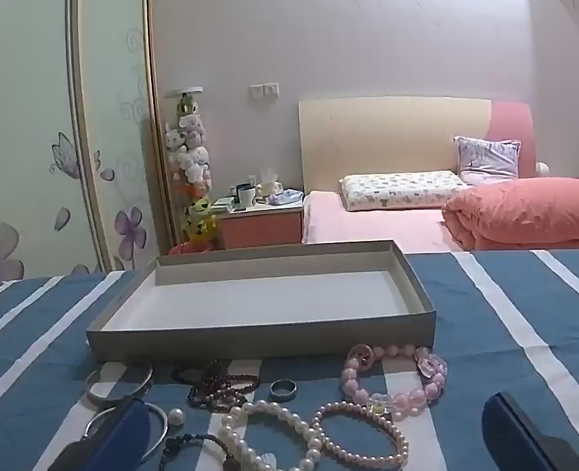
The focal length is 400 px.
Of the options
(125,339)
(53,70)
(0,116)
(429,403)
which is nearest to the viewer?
(429,403)

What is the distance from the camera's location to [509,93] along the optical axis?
217.1 cm

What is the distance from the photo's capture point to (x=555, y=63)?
6.811ft

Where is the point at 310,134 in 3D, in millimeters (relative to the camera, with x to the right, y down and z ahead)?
(119, -590, 2284)

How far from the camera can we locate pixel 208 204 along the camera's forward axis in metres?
2.309

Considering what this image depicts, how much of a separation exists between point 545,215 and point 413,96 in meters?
1.340

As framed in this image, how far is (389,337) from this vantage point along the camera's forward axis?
0.321 meters

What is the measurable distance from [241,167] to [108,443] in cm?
239.5

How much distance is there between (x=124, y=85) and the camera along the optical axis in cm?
193.2

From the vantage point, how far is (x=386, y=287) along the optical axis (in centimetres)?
44.9

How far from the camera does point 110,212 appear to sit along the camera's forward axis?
69.71 inches

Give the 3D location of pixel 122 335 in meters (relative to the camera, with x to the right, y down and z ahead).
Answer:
(-0.154, 0.087, 0.336)

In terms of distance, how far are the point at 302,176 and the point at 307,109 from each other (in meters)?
0.406

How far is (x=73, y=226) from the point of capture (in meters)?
1.492

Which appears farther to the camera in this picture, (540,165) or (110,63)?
(540,165)

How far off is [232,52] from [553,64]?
2.076 metres

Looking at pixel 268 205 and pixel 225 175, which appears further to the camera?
pixel 225 175

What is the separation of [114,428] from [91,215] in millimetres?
1771

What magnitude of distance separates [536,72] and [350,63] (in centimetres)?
124.1

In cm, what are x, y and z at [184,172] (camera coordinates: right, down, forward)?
(-60.4, -37.2, 224.4)

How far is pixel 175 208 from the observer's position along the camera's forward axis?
2.345 m

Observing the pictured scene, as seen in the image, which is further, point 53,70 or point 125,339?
point 53,70

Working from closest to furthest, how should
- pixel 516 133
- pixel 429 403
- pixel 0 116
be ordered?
pixel 429 403 → pixel 0 116 → pixel 516 133
